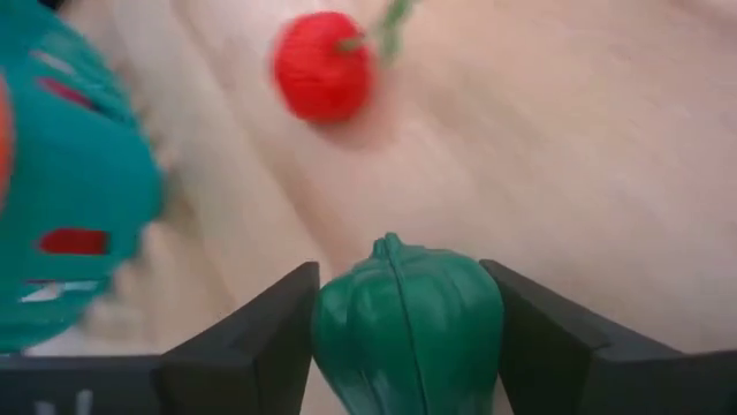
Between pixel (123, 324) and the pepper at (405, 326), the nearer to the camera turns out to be the pepper at (405, 326).
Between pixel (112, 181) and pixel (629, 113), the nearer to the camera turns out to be pixel (629, 113).
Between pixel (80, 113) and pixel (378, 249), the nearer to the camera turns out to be pixel (378, 249).
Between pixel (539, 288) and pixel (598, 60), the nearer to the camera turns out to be pixel (539, 288).
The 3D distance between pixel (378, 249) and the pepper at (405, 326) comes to one inch.
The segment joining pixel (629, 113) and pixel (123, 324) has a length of nine inches.
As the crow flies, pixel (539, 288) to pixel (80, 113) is seven inches.
